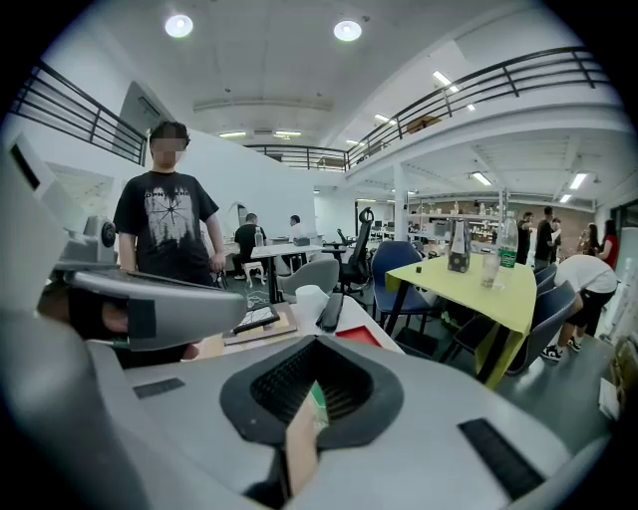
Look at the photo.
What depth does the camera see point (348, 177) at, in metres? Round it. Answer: Looks like 4.70 m.
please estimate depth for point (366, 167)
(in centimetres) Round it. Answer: About 378 cm.
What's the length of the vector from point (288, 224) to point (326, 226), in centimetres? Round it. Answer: Estimated: 267 cm.
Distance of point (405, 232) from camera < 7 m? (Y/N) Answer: Y
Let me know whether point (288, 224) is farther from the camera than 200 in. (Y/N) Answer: N
